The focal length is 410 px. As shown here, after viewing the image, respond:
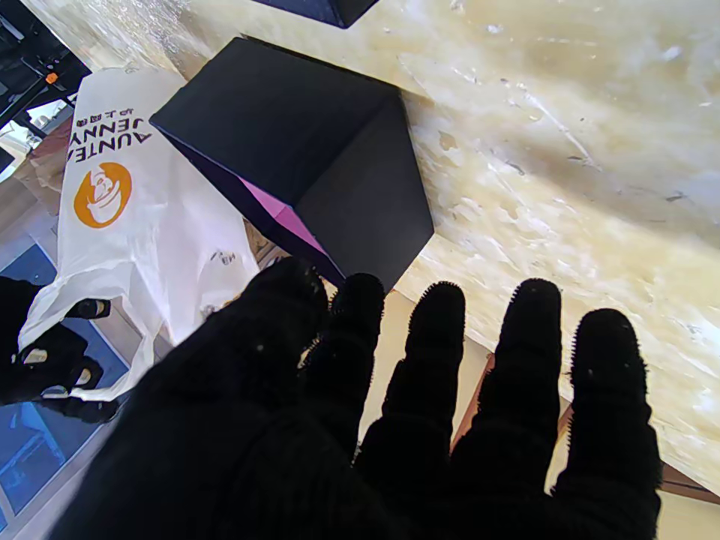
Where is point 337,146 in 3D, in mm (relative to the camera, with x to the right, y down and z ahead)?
(-10, -56, 186)

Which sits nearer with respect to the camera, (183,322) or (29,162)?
(183,322)

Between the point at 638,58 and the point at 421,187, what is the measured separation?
0.484ft

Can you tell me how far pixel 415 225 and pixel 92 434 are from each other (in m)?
0.554

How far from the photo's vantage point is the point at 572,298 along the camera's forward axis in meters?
0.241

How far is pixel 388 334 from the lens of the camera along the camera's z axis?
1.774 ft

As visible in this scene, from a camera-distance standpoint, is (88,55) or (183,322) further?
(88,55)

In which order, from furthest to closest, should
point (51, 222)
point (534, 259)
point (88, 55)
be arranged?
1. point (51, 222)
2. point (88, 55)
3. point (534, 259)

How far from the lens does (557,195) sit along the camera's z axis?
177 millimetres

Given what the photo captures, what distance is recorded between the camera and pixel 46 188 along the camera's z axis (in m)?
0.881

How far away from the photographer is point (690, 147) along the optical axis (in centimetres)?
11.9

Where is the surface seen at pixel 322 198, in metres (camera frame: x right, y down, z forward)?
(-0.017, -0.032, 0.187)

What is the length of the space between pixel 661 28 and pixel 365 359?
116 mm

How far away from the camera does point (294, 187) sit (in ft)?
0.595

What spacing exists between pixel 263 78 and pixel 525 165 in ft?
0.480

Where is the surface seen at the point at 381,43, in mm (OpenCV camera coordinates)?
(9, -96, 176)

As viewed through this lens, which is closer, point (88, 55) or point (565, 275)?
point (565, 275)

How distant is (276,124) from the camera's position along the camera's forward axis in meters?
0.204

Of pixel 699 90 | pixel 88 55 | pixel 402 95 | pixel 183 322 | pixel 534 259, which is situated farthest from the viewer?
pixel 88 55

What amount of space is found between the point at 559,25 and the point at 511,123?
0.045m

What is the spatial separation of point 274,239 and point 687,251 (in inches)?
10.97

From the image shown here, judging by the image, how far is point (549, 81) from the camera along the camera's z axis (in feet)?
0.440

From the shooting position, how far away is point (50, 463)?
551 millimetres
